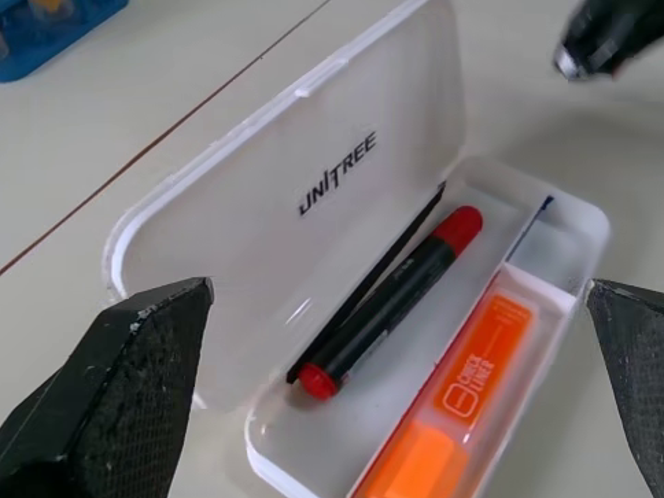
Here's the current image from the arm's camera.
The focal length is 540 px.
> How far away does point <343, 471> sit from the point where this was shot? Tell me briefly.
Approximately 20.7 centimeters.
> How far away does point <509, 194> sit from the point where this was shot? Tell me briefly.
Approximately 29.6 centimeters.
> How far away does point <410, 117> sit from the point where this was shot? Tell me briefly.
Approximately 25.4 centimeters.
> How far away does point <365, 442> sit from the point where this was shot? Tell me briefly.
Approximately 21.5 centimeters.
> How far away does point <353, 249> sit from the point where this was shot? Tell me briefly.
Approximately 24.7 centimeters.
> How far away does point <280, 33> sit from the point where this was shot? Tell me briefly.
Approximately 39.6 centimeters.
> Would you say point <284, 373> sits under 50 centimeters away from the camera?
Yes
